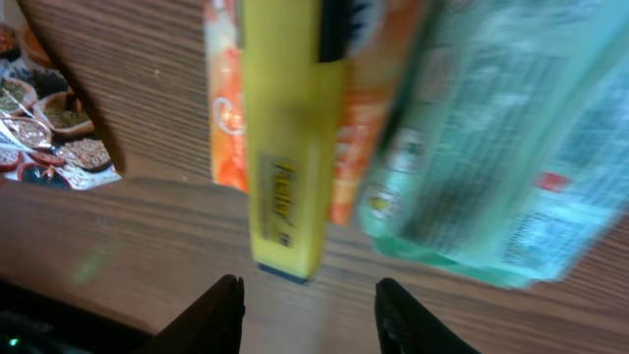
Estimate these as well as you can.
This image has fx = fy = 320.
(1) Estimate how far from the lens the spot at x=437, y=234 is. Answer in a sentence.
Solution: The depth is 95 mm.
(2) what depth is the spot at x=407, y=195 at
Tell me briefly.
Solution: Depth: 89 mm.
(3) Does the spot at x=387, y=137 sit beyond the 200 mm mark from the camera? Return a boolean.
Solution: false
